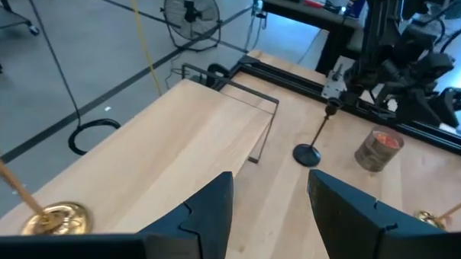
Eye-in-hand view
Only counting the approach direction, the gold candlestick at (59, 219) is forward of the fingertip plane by 11.8 centimetres.
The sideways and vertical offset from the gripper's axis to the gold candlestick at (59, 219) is 21.0 centimetres to the left and 11.8 centimetres down.
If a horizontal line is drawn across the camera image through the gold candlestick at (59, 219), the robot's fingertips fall above it.
